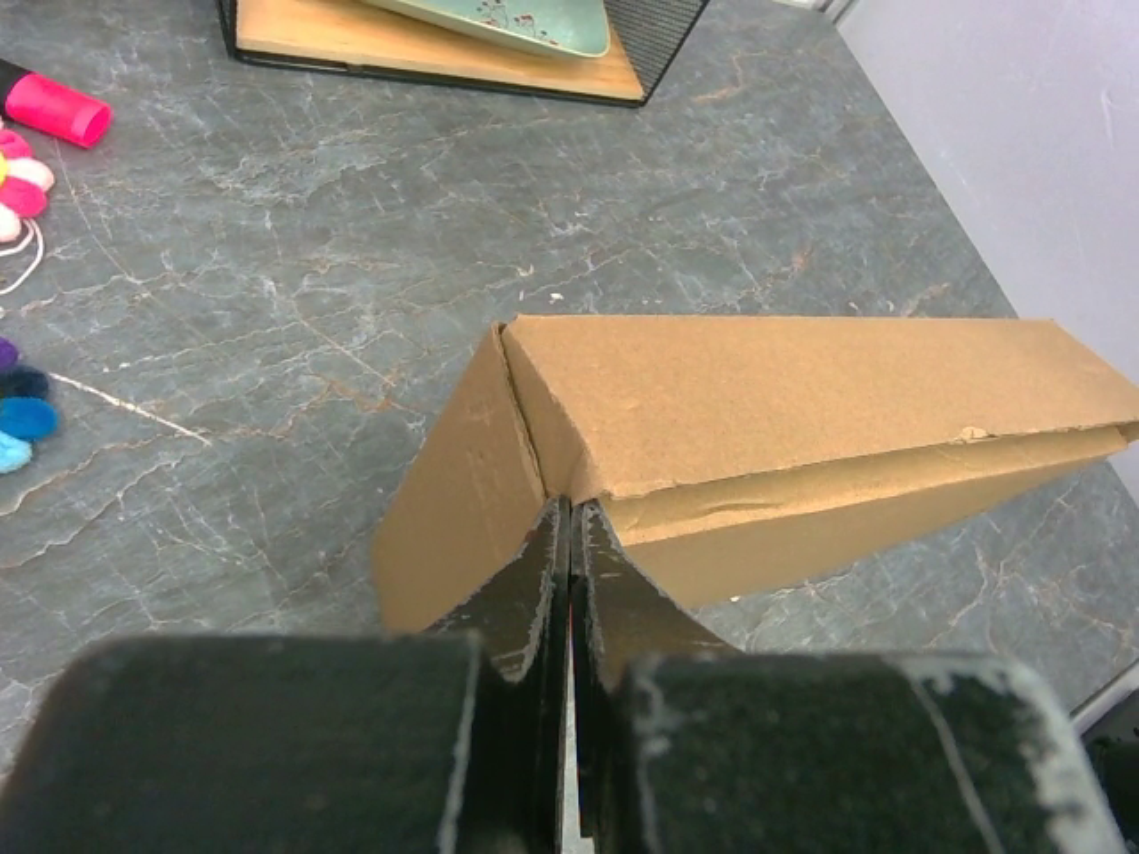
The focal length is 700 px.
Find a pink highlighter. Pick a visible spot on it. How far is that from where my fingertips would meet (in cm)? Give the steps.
Where the fingertips would meet: pixel (571, 516), depth ≈ 14.9 cm
Pink highlighter: pixel (38, 102), depth ≈ 31.9 cm
Forward = object depth − fingertip depth = 31.9 − 14.9 = 17.0 cm
Right of the fingertips ≈ -24.8 cm
Down from the fingertips ≈ -17.0 cm
Straight-line distance = √(forward² + right² + down²) = √(17.0² + (-24.8)² + (-17.0)²) = 34.5 cm
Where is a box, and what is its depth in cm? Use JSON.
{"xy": [757, 452], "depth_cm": 16.0}
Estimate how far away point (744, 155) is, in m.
0.582
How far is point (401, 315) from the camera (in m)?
0.372
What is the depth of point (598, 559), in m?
0.107
